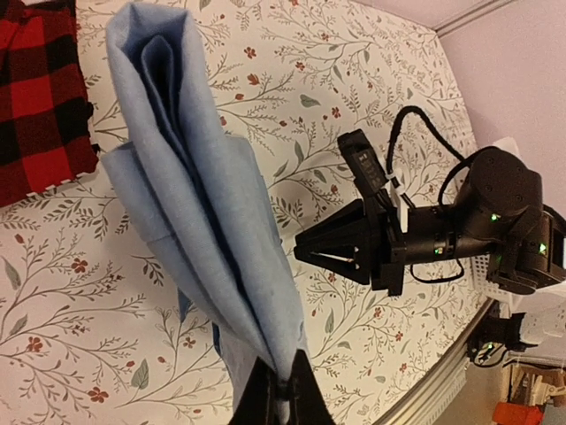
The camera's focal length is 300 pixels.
Question: Distance of the spot at x=314, y=237 from the lens? Roughly is fine.
Answer: 0.29 m.

Question: Is it the spot at x=64, y=81 or the spot at x=469, y=21 that's closer to the camera?
Answer: The spot at x=64, y=81.

Question: Who is nearer to the camera, the spot at x=411, y=338 or the spot at x=91, y=70?
Answer: The spot at x=91, y=70.

Question: Q: distance between the spot at x=411, y=338 and the spot at x=302, y=194? Roughly is fine.
Answer: 0.31 m.

Question: I need to know: is the spot at x=510, y=115 over 1 m from the camera?
Answer: Nope.

